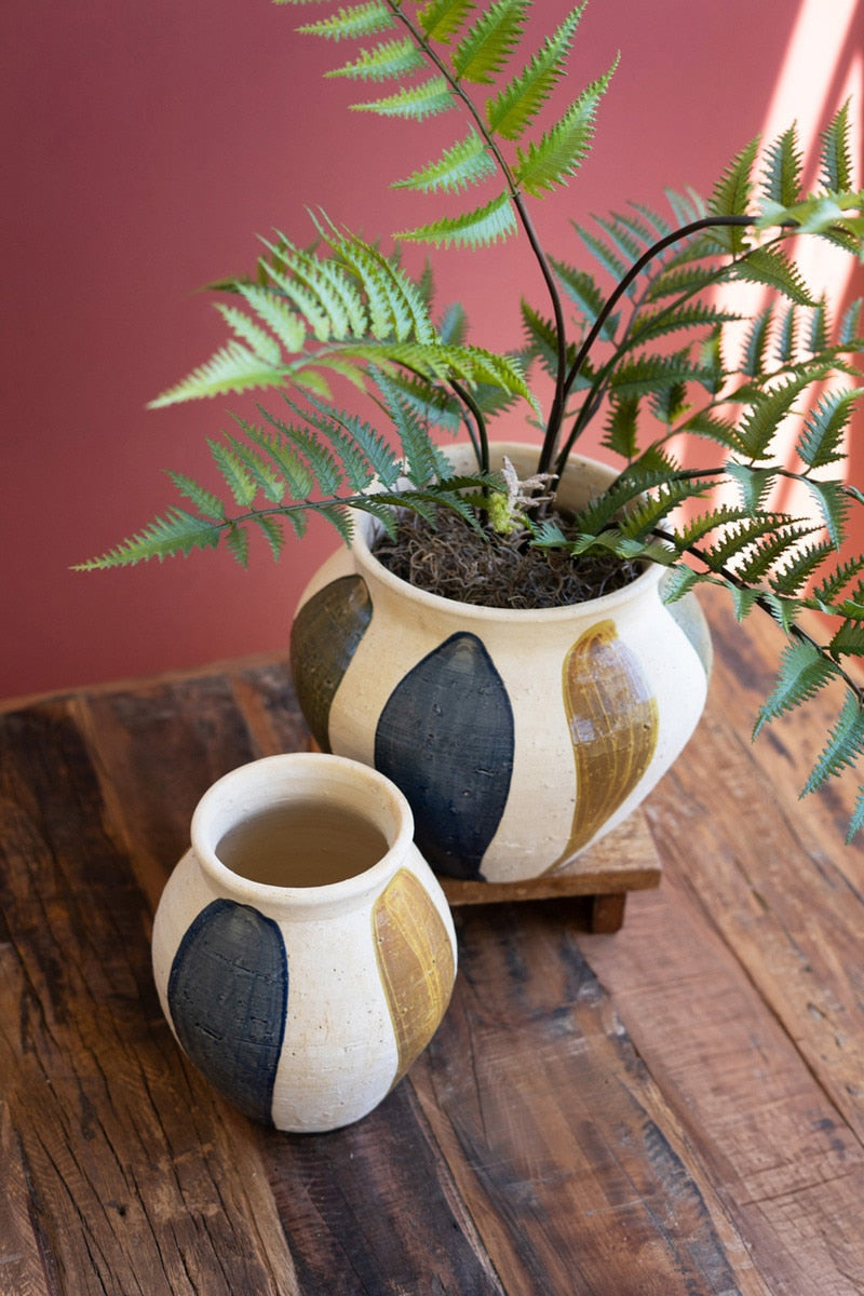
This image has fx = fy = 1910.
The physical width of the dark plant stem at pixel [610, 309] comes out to 0.6 cm.
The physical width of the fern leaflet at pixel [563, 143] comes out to 2.6 cm.
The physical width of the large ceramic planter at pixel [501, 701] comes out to 26.2 cm.
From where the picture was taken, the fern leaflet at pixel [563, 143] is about 106.1 cm away.
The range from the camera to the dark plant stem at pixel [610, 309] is 114.1 cm.
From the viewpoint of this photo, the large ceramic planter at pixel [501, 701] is 113.9 cm away.
